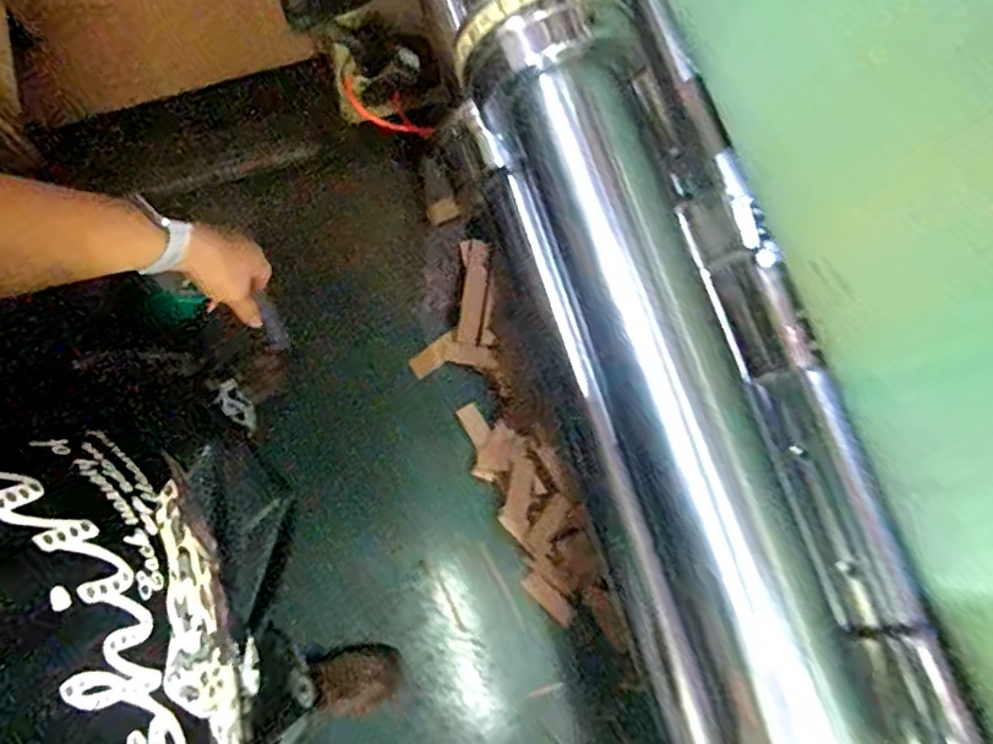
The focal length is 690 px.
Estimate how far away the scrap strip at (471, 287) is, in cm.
143.0
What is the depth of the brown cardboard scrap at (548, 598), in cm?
133.5
